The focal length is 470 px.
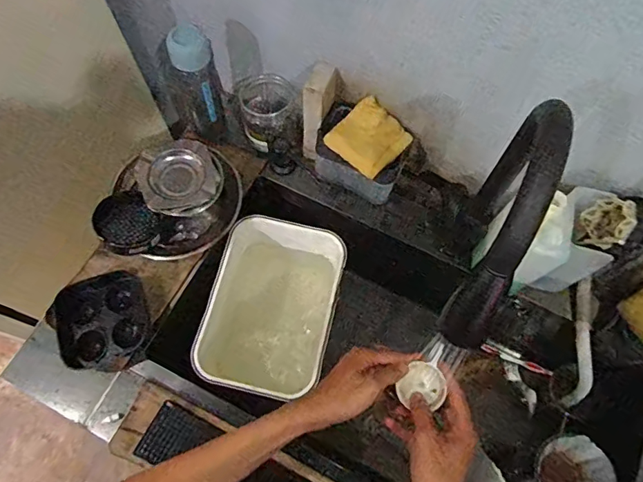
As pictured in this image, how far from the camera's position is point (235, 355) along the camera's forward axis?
34.14 inches

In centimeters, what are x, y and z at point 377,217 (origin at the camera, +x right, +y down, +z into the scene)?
(9.7, -4.0, 82.0)

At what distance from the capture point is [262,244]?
91.3 centimetres

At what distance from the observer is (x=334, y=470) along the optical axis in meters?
0.656

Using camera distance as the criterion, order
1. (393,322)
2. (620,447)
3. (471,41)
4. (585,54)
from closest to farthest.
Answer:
(585,54)
(471,41)
(620,447)
(393,322)

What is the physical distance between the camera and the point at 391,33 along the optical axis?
2.058ft

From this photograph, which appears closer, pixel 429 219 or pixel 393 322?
pixel 429 219

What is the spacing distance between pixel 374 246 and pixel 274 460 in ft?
1.357

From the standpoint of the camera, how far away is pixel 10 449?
1573 millimetres

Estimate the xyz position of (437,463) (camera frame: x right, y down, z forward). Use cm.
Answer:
(12.5, 23.9, 50.2)

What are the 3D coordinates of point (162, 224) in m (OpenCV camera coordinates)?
(-0.260, -0.028, 0.764)

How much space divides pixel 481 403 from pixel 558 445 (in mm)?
221

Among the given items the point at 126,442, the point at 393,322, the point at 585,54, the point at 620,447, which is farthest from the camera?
the point at 393,322

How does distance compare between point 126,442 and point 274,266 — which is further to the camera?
point 274,266

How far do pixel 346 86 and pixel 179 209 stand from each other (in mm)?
317

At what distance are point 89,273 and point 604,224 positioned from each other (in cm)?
74.8

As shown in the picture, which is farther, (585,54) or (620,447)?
(620,447)

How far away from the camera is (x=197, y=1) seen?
72.9cm

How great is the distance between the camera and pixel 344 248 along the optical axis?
788 millimetres

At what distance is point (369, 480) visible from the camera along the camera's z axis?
651 millimetres

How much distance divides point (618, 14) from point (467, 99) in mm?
205

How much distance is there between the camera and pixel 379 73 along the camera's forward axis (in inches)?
27.20

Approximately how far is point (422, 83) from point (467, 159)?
5.78 inches
